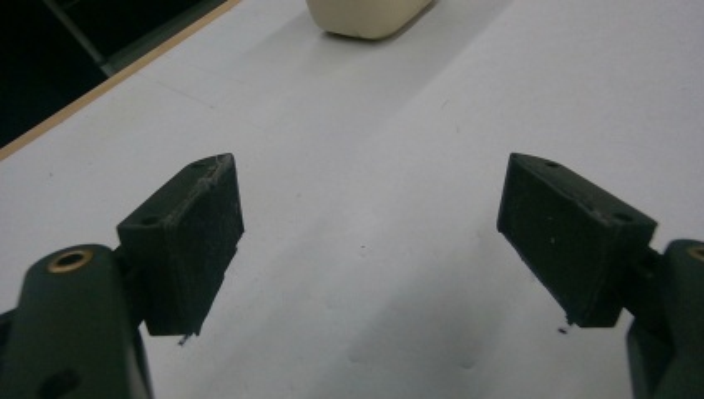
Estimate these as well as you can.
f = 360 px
(1) Can you tell me which is farther away, point x=500, y=263 or point x=605, y=293?
Solution: Point x=500, y=263
(2) Tell me how far it is between point x=140, y=123 and point x=55, y=30.
Solution: Approx. 53.6 in
(3) I need the actual distance from point x=535, y=300 to point x=357, y=218, not the on-screen one.
Solution: Approx. 2.9 in
(4) What's the distance to point x=535, y=300 from the camera position?
Solution: Approx. 4.6 in
(5) What is the depth value of point x=140, y=123?
Solution: Approx. 10.8 in
(6) Work out how far point x=55, y=30 is from the camera's viewpoint.
Solution: Approx. 47.7 in
